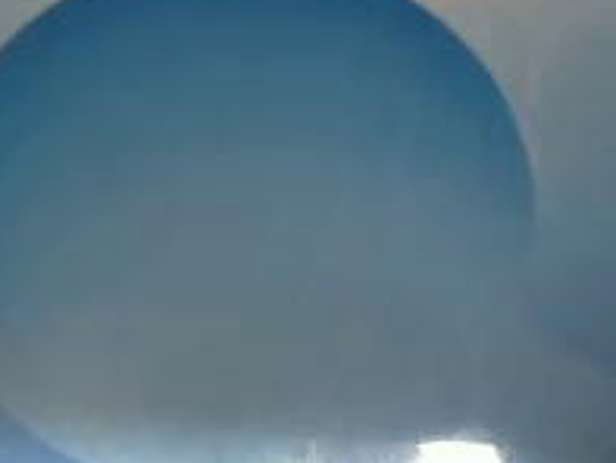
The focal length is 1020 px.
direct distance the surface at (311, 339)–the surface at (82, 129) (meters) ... 0.024
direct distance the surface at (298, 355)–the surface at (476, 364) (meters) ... 0.014
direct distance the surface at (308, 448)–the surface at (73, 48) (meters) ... 0.037
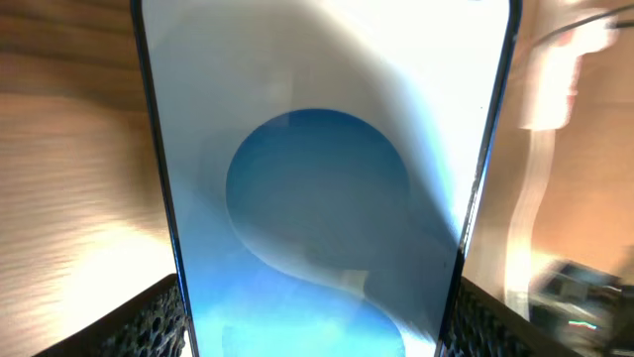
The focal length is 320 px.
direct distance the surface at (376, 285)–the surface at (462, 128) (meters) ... 0.045
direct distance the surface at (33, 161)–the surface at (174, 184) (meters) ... 0.099
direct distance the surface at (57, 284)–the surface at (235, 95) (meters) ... 0.143
